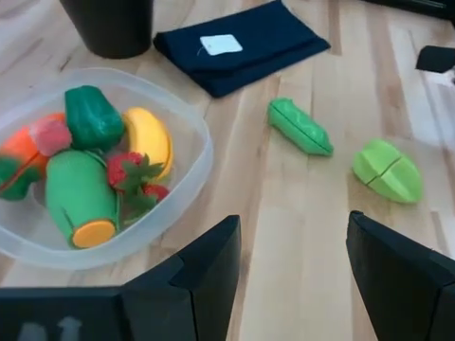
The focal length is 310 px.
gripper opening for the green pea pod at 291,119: 0.033 meters.
